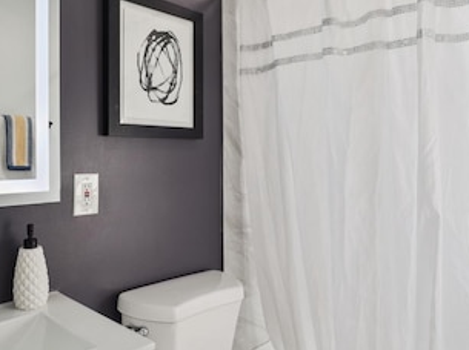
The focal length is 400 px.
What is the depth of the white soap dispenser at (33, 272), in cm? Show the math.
Endpoints: (31, 223), (30, 311)
Real size ≈ 24.3 cm
Size in pixels = sqrt((31 - 30)^2 + (311 - 223)^2) = 88 px
Distance from the camera = focal length * real size / size in pixels = 400 * 24.3 / 88 = 110.5 cm
